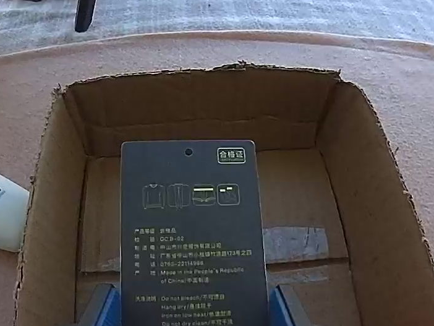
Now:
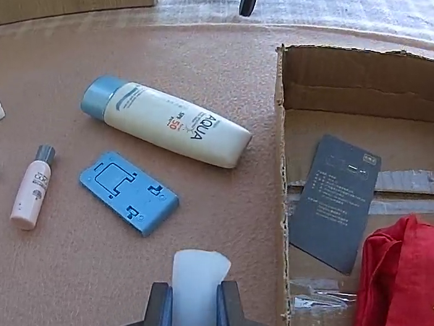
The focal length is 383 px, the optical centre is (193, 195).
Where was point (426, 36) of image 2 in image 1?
[313, 26]
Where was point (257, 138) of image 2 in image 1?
hidden
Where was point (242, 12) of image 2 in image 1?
[77, 28]
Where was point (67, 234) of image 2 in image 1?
out of view
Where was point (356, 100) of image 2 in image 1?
[187, 136]
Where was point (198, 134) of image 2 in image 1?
out of view
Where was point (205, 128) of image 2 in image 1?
out of view
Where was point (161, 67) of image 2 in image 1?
out of view
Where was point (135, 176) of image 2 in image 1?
out of view
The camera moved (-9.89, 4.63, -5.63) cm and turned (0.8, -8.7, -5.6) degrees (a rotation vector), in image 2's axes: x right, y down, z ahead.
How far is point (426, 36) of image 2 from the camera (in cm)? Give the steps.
Match in image 1: (313, 26)
Lens distortion: too large to triangulate
Estimated depth ≈ 36.6 cm
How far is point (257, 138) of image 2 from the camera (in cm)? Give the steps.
Match in image 1: hidden, so can't triangulate
Estimated depth ≈ 29.7 cm
